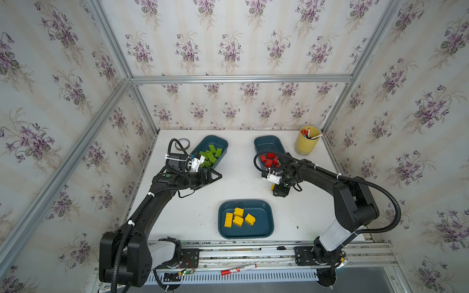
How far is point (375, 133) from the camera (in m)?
0.871
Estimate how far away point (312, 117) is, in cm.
122.2
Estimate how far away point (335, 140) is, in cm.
119.9
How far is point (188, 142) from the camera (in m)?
1.153
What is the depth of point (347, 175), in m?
1.065
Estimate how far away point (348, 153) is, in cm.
107.1
